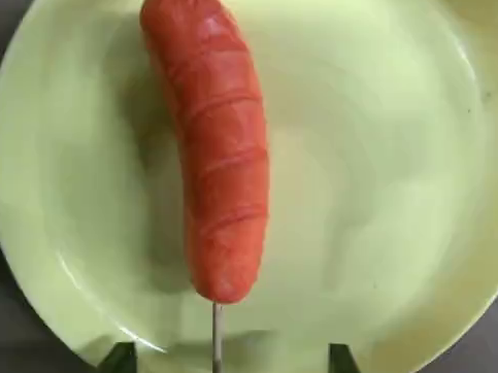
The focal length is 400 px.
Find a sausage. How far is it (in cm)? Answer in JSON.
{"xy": [213, 141], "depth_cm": 11.4}
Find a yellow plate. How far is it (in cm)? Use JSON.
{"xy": [419, 181], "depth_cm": 15.1}
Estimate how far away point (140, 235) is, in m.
0.15
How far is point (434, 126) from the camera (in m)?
0.14
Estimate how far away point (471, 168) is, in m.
0.15
